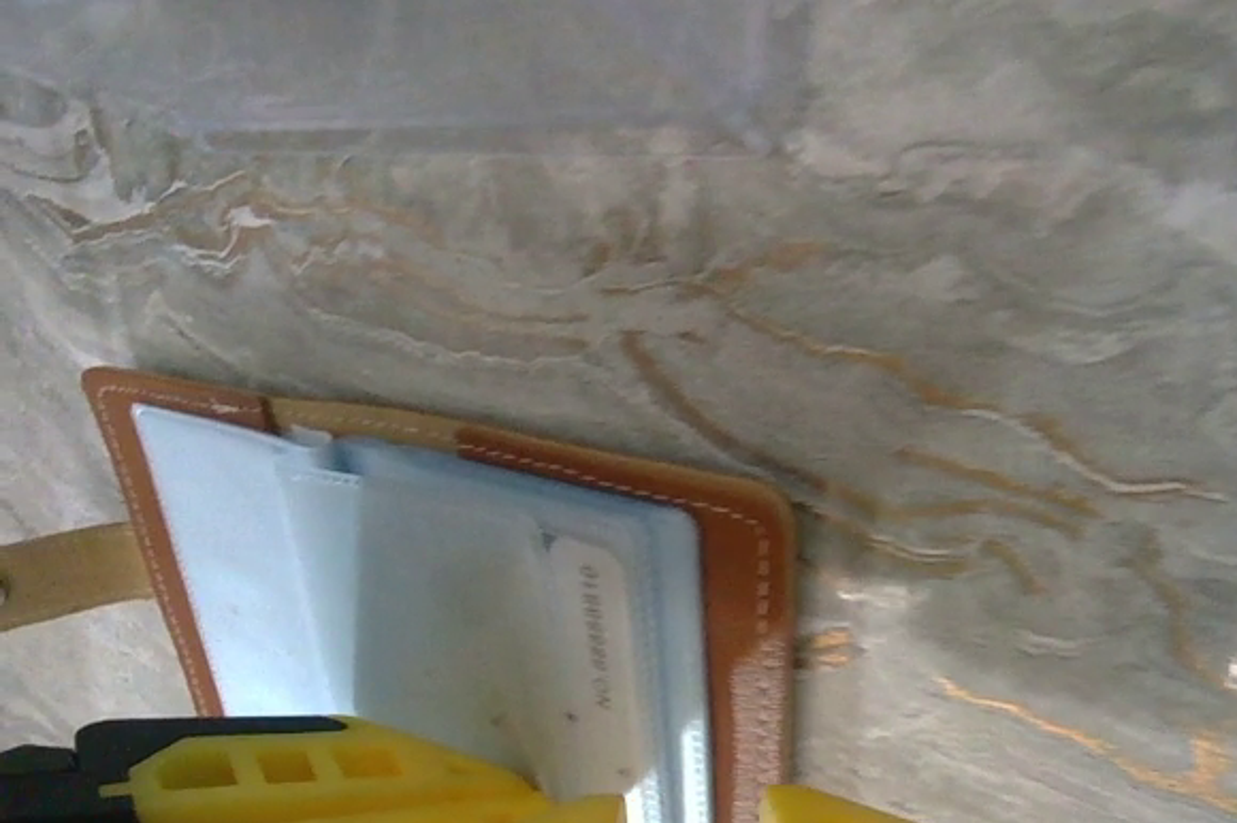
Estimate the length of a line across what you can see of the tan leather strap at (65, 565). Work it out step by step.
Physical size: about 1.9 cm
Edge pixels: (59, 533), (76, 612)
Size in the image = sqrt((76 - 59)^2 + (612 - 533)^2) = 81 px
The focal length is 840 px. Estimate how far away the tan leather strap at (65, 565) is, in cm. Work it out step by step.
Distance from the camera = focal length * physical size / size in the image = 840 * 1.9 / 81 = 19.7 cm
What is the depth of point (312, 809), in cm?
12.3
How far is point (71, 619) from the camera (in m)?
0.253
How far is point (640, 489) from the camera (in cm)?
11.6
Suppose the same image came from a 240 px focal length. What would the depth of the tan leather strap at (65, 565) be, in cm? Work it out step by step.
Distance from the camera = focal length * physical size / size in the image = 240 * 1.9 / 81 = 5.6 cm
